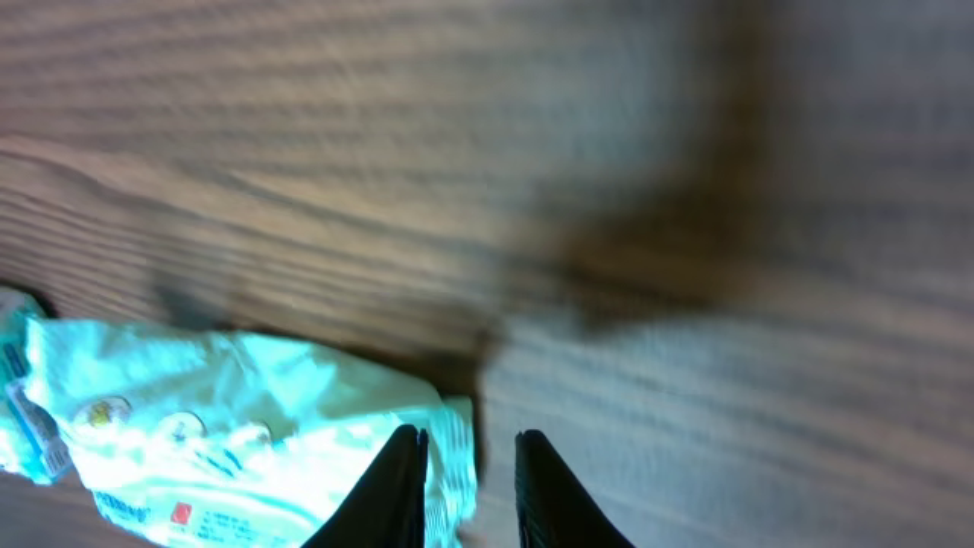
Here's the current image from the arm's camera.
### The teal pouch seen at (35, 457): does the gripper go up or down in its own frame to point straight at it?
Down

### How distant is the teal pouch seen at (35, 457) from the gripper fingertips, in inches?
7.8 in

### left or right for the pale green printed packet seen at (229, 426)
Left

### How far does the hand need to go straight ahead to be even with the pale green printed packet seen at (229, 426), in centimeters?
2.6 cm

